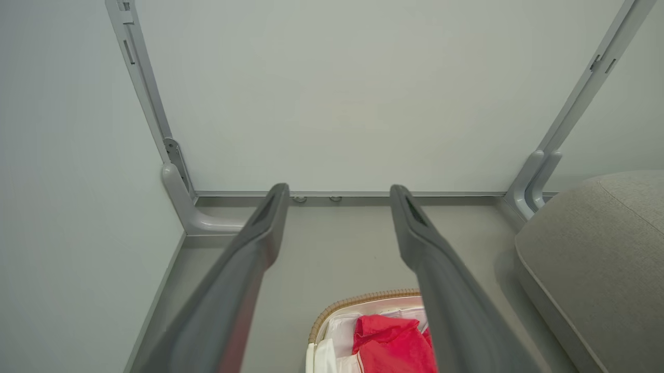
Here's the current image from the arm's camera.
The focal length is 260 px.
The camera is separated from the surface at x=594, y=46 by 53.4 cm.
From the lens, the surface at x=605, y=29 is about 51.2 cm away.
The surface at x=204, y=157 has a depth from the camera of 59.6 cm.
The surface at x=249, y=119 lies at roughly 55.2 cm from the camera.
